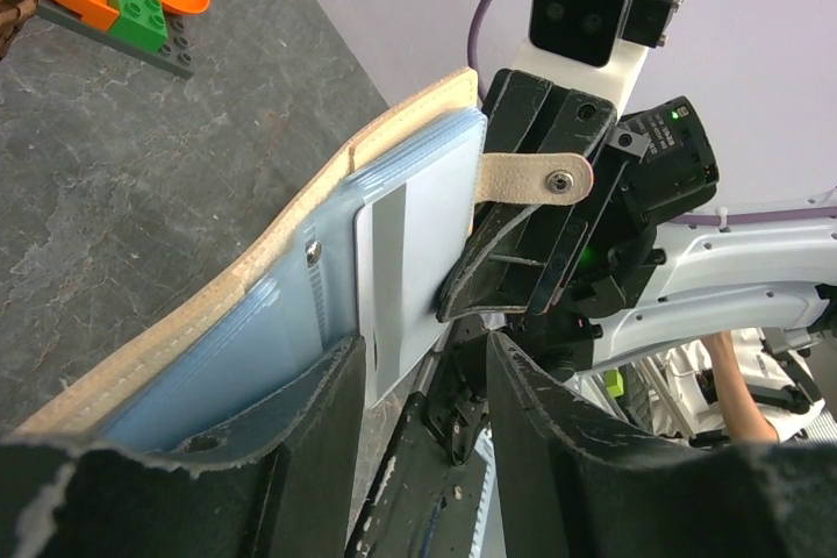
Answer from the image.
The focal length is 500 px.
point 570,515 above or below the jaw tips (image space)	below
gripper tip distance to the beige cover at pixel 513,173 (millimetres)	79
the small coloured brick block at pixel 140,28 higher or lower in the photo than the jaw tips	higher
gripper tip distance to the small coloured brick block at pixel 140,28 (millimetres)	326
